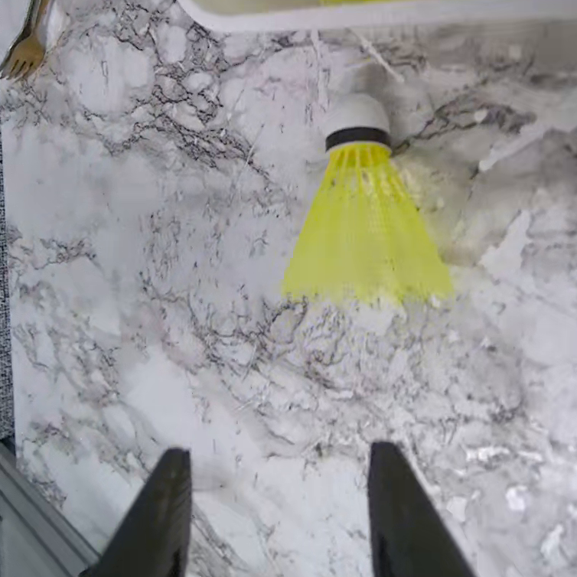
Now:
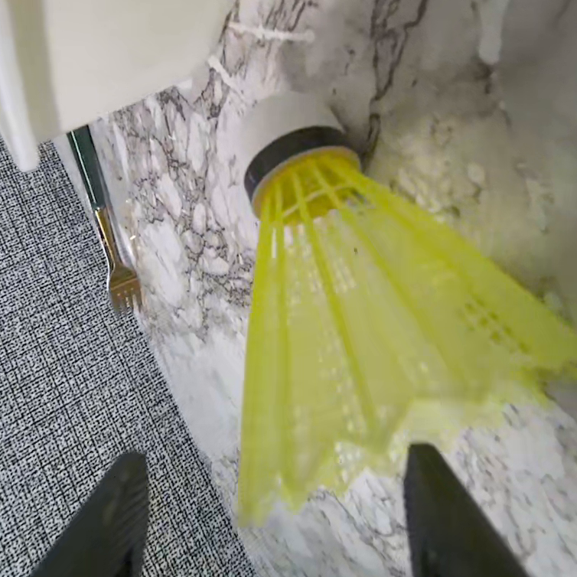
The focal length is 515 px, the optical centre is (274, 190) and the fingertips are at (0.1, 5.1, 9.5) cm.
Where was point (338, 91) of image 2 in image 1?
[397, 116]
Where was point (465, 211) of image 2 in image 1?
[422, 212]
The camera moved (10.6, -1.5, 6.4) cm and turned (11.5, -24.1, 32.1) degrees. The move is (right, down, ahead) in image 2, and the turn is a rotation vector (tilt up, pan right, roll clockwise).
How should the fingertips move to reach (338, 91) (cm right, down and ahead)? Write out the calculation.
Same point in image 1: (397, 116)
Lens distortion: small
With the camera's turn undone = (397, 116) rotated by (-11.5, 24.1, -32.1) degrees = (605, 82)
Disparity in x = 605 - 338 = 267 px
Pixels from centre = 605 - 274 = 331 px
Depth = (focal length · move right - pixels from centre · move ahead) / disparity = (515 · 10.6 - 331 · 6.4) / 267 = (5459 - 2118.4) / 267 = 3340.6 / 267 = 12.5 cm
Right of the camera ≈ 1.6 cm
Down from the camera ≈ -2.2 cm
Offset = (right, down, depth) - fingertips = (1.6, -2.2, 12.5) - (0.1, 5.1, 9.5) = (1.5, -7.3, 3.0) cm
Would closing now pinch that exact spot? no
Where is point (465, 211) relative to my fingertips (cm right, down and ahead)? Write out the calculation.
Same point in image 1: (422, 212)
Lens distortion: small
With the camera's turn undone = (422, 212) rotated by (-11.5, 24.1, -32.1) degrees = (717, 156)
Disparity in x = 717 - 465 = 252 px
Pixels from centre = 717 - 274 = 443 px
Depth = (focal length · move right - pixels from centre · move ahead) / disparity = (515 · 10.6 - 443 · 6.4) / 252 = (5459 - 2835.2) / 252 = 2623.8 / 252 = 10.4 cm
Right of the camera = (x - centre x) · depth / focal length = (465 - 274) · 10.4 / 515 = 3.9 cm
Down from the camera = (y - centre y) · depth / focal length = (211 - 190) · 10.4 / 515 = 0.4 cm
Offset = (right, down, depth) - fingertips = (3.9, 0.4, 10.4) - (0.1, 5.1, 9.5) = (3.8, -4.7, 0.9) cm
Would closing now pinch that exact spot? no
